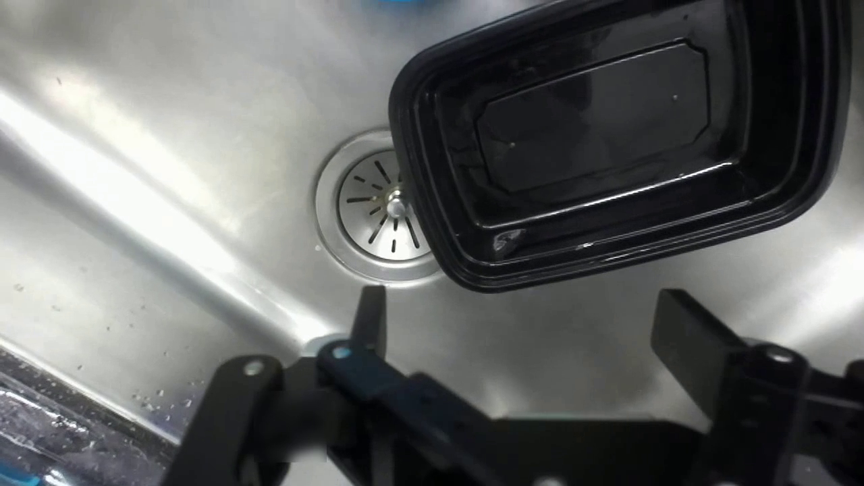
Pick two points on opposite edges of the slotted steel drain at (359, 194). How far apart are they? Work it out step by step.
True span ≈ 9.9 cm
Edges: (342, 147), (390, 280)
Apparent span = √((390 − 342)² + (280 − 147)²) = 141 px
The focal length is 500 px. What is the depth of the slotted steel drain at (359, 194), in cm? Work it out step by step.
Depth = focal length × true span ÷ apparent span = 500 × 9.9 ÷ 141 = 35.1 cm
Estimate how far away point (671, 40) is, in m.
0.275
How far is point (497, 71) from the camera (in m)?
0.286
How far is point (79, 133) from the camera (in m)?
0.310
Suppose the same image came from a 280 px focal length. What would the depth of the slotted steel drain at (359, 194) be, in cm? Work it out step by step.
Depth = focal length × true span ÷ apparent span = 280 × 9.9 ÷ 141 = 19.7 cm
